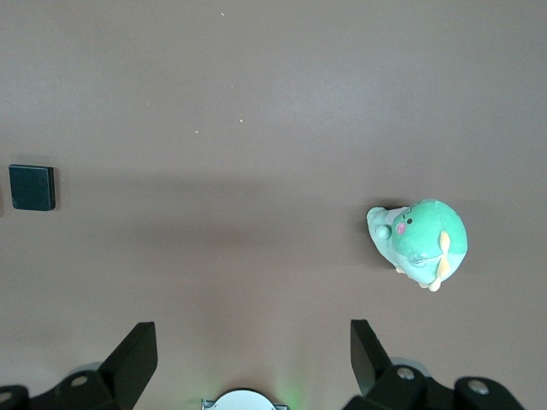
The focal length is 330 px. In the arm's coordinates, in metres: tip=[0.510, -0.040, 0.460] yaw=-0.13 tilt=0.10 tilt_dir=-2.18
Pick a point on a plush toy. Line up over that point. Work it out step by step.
Plush toy: at (420, 237)
Spot straight below the gripper: (278, 189)
Gap right in the picture ≈ 0.201 m
Gap up in the picture ≈ -0.044 m
Picture right, in the arm's axes = (cos(yaw), sin(yaw)) = (cos(-0.13), sin(-0.13)) = (0.992, -0.130)
Picture up, in the arm's axes = (-sin(yaw), cos(yaw)) = (0.130, 0.992)
Move = gap right * picture right + gap up * picture up = 0.201 * (0.992, -0.130) + (-0.044) * (0.130, 0.992) = (0.194, -0.070) m
Target = tip + move = (0.510, -0.040) + (0.194, -0.070) = (0.704, -0.110) m
Length of the move = sqrt(0.194^2 + (-0.070)^2) = 0.206 m
Lined up before moving (within 0.02 m)? 0.206 >= 0.02, so no
